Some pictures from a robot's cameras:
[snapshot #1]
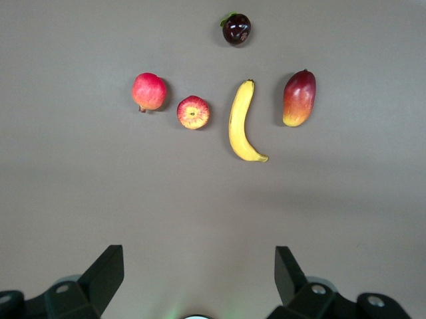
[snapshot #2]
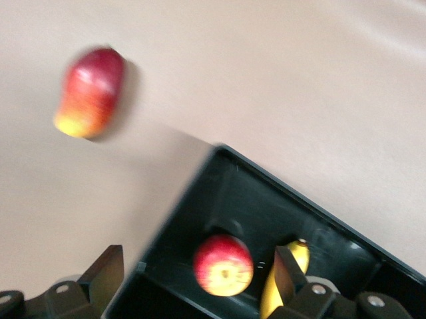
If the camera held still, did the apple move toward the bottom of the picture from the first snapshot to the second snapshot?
yes

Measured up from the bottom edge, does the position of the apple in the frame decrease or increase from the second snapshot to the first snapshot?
increase

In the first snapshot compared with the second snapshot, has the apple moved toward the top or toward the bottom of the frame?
toward the top

